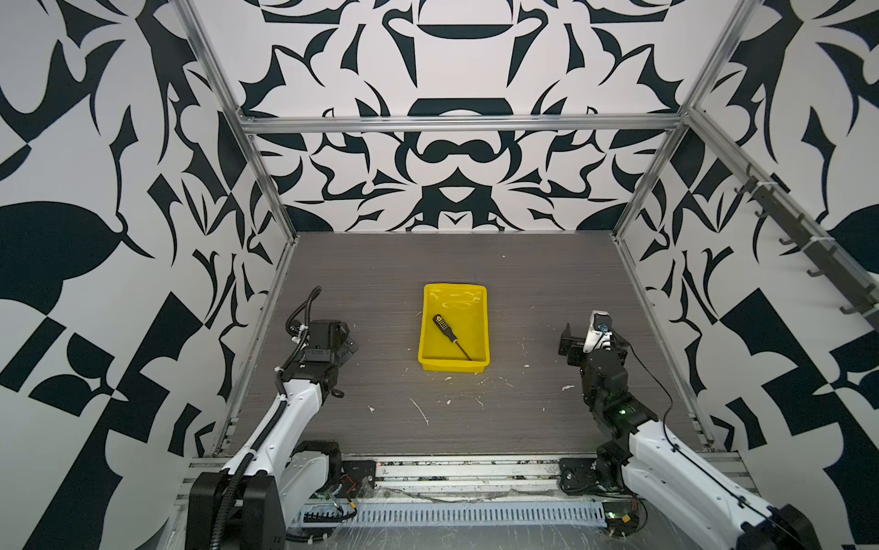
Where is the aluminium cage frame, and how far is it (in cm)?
(786, 203), 65.9 cm
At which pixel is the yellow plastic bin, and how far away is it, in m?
(454, 337), 0.959 m
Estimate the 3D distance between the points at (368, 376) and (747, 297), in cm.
89.9
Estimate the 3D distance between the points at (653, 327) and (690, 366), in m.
0.141
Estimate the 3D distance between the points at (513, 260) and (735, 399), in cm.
66.5
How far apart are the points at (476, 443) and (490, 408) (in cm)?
8.8
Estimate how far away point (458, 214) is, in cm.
123.2
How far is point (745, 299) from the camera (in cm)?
76.7
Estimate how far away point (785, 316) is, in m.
0.684
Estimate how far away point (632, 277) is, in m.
1.165
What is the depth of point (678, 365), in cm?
97.8
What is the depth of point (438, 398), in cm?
86.9
